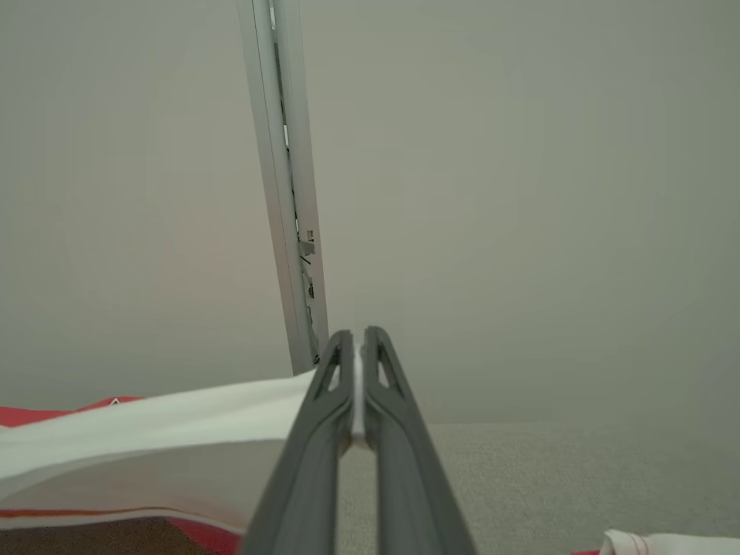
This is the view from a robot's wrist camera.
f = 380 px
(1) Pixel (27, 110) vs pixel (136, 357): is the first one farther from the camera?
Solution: No
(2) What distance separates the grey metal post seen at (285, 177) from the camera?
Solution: Roughly 534 mm
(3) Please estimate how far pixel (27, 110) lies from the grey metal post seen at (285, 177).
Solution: Roughly 355 mm
